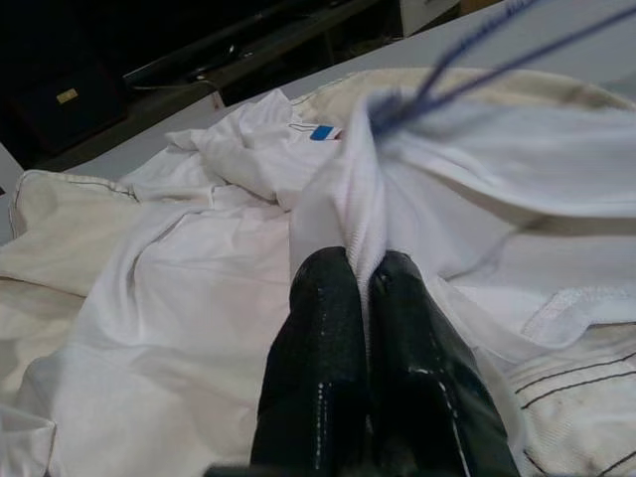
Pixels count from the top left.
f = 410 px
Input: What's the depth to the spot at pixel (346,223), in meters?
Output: 0.090 m
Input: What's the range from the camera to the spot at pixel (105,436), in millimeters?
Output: 158 mm
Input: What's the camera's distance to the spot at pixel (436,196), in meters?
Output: 0.147 m
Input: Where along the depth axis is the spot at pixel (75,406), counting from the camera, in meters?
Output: 0.167 m
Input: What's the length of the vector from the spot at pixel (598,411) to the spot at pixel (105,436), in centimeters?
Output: 17.9 cm
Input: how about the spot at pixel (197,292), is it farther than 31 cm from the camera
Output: Nope
